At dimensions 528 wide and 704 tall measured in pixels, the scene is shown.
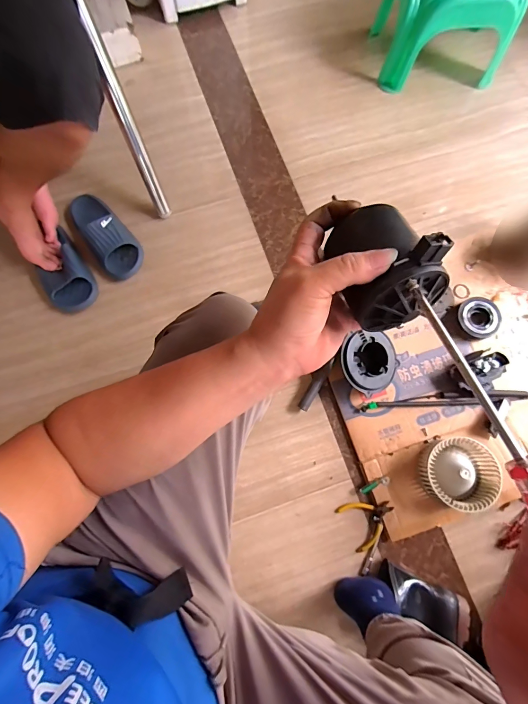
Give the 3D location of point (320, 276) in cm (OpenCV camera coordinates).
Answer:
(3.8, -5.2, 22.8)

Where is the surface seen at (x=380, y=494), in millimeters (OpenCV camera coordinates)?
(259, 317, 749)

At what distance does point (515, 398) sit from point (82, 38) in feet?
3.625

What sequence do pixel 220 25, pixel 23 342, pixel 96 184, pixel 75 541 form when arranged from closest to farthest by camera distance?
1. pixel 75 541
2. pixel 23 342
3. pixel 96 184
4. pixel 220 25

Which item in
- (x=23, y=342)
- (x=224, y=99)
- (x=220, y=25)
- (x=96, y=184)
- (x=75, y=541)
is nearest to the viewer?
(x=75, y=541)

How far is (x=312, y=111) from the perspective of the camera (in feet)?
3.514

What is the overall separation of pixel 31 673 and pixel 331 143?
1.211m

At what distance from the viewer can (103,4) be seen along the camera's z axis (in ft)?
3.868

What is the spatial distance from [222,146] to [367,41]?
67.2cm

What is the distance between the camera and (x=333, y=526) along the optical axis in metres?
0.747

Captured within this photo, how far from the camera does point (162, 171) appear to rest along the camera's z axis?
0.990 meters

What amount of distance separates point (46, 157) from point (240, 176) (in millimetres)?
515

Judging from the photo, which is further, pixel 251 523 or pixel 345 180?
pixel 345 180

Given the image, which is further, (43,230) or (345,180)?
(345,180)

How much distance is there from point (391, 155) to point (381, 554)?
3.519 ft

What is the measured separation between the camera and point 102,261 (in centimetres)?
88.1

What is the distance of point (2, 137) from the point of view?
61.5 centimetres

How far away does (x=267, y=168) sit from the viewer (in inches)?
39.96

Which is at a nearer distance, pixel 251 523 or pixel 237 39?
pixel 251 523

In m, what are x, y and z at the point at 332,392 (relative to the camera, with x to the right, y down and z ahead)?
(0.166, 0.098, 0.817)

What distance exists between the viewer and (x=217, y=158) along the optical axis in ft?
3.350

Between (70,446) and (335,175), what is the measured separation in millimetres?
1002

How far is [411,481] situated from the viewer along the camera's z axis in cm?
75.4
